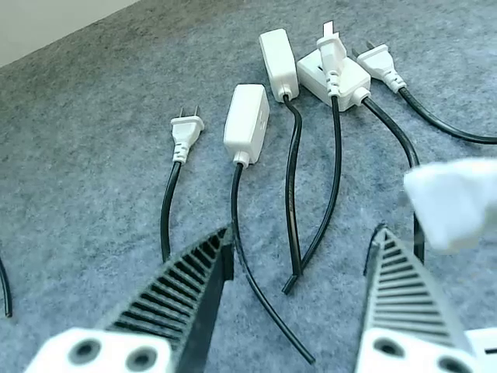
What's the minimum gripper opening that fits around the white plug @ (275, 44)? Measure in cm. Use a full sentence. The white plug @ (275, 44) is approximately 2.0 cm in width.
